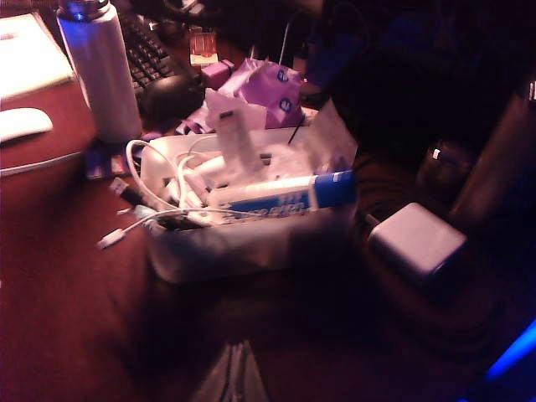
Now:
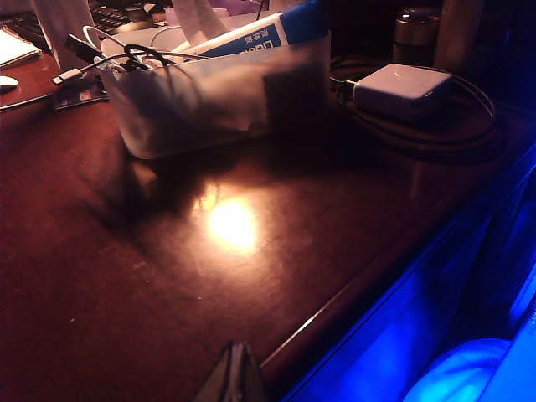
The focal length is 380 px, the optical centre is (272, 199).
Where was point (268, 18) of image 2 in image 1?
[303, 181]
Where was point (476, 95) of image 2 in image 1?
[483, 260]
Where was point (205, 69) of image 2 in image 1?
[239, 231]
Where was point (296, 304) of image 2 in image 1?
out of view
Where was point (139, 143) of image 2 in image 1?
[166, 272]
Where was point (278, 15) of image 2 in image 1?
[312, 180]
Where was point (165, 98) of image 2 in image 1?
[196, 247]
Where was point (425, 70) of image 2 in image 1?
[442, 225]
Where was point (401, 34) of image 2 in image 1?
[428, 165]
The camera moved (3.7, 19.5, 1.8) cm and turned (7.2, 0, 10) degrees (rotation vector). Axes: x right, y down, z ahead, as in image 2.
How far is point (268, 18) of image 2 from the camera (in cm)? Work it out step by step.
Match in image 1: (303, 181)
Lens distortion: small
With the camera's turn undone = (303, 181) rotated by (-7.2, 0, -10) degrees = (304, 223)
Shift in y = 223 - 18 = 205 px
Pixels from centre = 223 - 199 = 24 px
Depth = (focal length * move down - pixels from centre * move ahead) / shift = (380 * 19.5 - 24 * 1.8) / 205 = (7410 - 43.2) / 205 = 7366.8 / 205 = 35.9 cm
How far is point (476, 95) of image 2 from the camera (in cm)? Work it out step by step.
Match in image 1: (483, 260)
Lens distortion: small
With the camera's turn undone = (483, 260) rotated by (-7.2, 0, -10) degrees = (499, 271)
Shift in y = 271 - 95 = 176 px
Pixels from centre = 271 - 199 = 72 px
Depth = (focal length * move down - pixels from centre * move ahead) / shift = (380 * 19.5 - 72 * 1.8) / 176 = (7410 - 129.6) / 176 = 7280.4 / 176 = 41.4 cm
